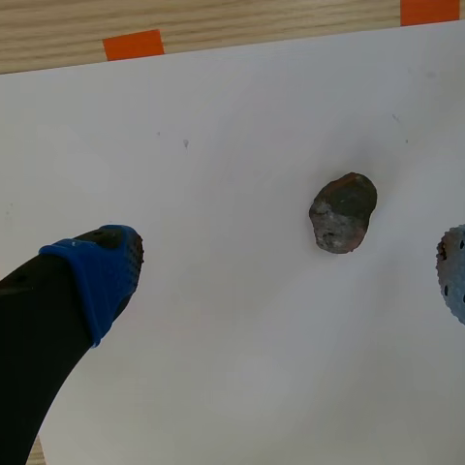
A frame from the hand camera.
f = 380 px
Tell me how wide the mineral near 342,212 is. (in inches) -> ~0.8 in.
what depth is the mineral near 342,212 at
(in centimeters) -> ~12.6 cm.
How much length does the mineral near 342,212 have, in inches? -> ~1.1 in.
